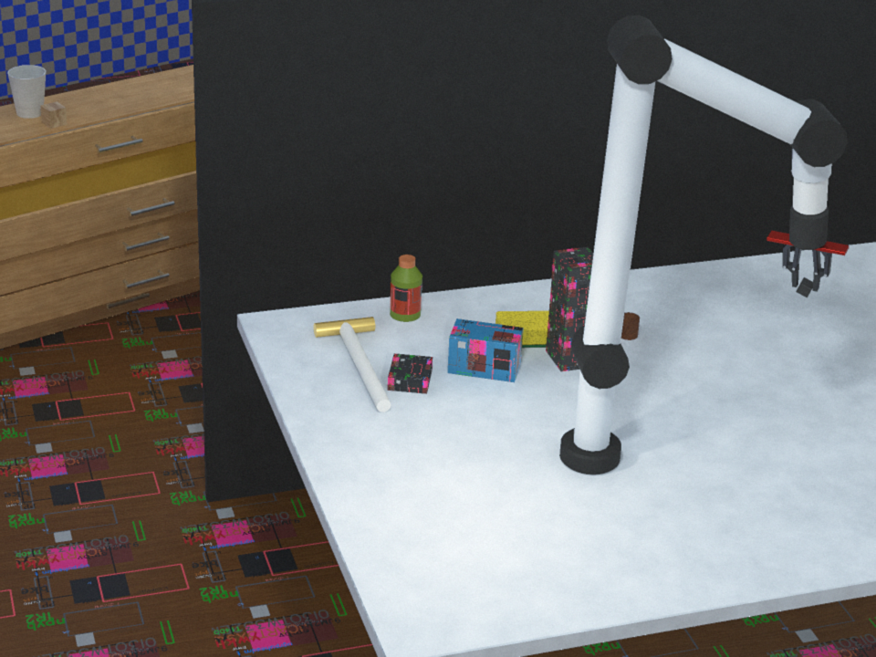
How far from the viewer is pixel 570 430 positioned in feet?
9.742

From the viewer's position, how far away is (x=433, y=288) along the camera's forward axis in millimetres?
3815

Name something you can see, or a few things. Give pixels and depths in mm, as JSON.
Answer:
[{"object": "cylinder", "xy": [630, 326], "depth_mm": 3294}]

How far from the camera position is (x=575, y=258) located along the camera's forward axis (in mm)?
3136

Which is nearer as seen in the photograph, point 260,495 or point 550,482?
point 550,482

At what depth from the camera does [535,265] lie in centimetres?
386.4

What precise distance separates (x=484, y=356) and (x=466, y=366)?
0.039m

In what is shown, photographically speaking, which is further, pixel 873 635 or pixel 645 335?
pixel 873 635

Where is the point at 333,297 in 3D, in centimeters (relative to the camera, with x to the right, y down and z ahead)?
(-21.9, -6.4, 375.2)

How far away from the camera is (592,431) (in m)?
2.899

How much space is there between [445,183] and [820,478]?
111.8 centimetres

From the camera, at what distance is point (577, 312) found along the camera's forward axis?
123.88 inches

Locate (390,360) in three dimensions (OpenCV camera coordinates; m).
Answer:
(-0.086, 0.058, 3.209)

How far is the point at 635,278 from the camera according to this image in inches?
138.66

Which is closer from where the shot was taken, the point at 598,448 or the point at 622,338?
the point at 598,448

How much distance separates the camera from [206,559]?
3731mm

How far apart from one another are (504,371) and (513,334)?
0.068 meters

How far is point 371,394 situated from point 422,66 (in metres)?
0.796
